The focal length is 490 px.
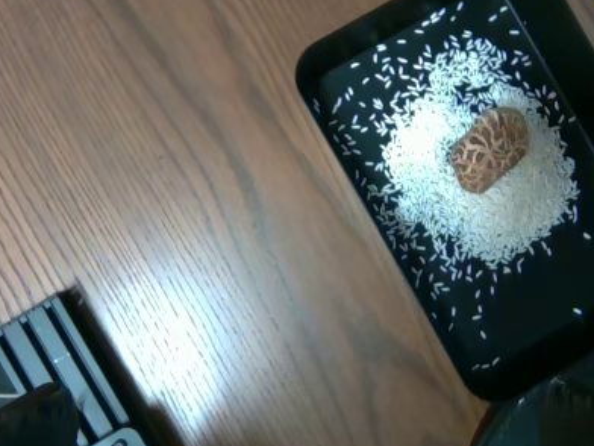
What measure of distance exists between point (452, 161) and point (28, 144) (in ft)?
1.04

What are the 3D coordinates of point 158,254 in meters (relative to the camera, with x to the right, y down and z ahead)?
(-0.103, 0.023, 0.369)

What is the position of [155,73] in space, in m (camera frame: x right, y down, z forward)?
(-0.106, -0.112, 0.374)

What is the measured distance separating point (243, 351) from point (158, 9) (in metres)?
0.26

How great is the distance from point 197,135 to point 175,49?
0.07 metres

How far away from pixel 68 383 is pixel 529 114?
15.16 inches

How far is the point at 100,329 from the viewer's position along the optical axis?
14.47 inches

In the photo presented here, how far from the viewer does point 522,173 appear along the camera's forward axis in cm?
35.8

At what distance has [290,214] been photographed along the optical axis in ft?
1.20

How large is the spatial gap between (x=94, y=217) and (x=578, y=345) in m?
0.37

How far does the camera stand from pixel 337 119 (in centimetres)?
36.5

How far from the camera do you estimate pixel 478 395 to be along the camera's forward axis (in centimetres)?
35.2

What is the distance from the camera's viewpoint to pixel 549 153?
1.177 ft

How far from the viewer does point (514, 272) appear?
35.8 cm

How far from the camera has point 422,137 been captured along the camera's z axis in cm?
36.1

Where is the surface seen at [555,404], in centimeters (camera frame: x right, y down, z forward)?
(4.8, 3.4, 8.9)

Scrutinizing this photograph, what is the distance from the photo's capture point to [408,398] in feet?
1.18

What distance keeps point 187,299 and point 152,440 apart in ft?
0.34
